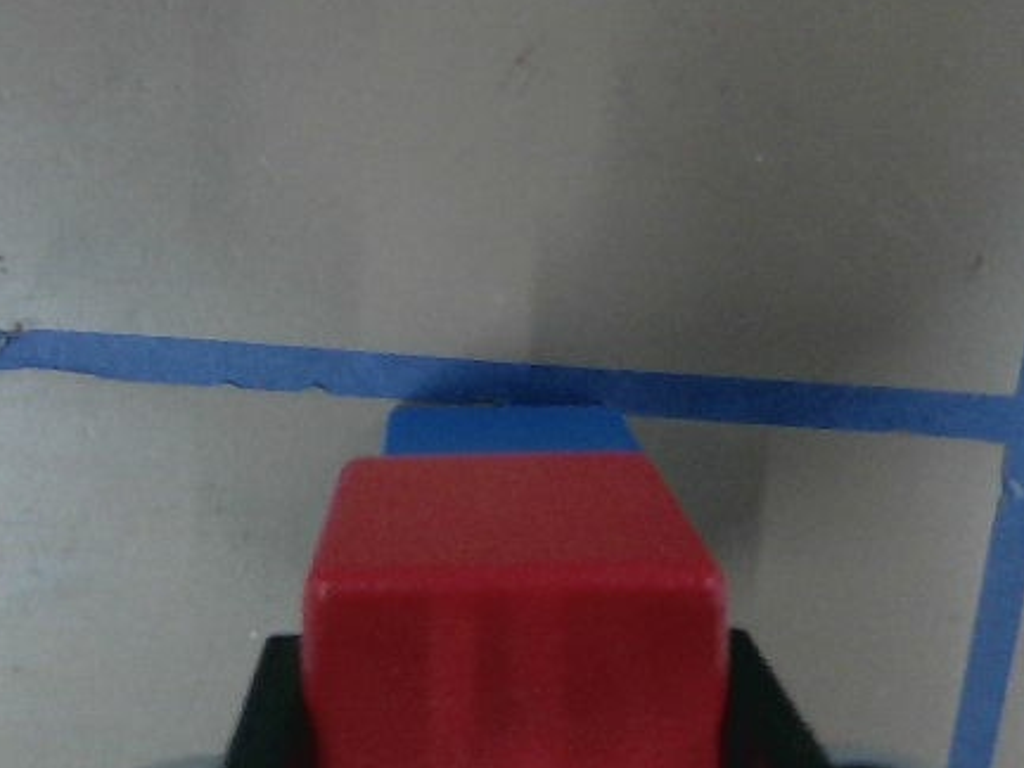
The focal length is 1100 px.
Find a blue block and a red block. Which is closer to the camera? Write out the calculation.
Blue block: pixel (508, 432), depth ~ 21.4 cm
Red block: pixel (513, 650), depth ~ 13.2 cm
Comparison: 13.2 < 21.4
Closer: red block
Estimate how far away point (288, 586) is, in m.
0.238
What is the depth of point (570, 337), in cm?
22.7
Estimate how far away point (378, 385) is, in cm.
22.9
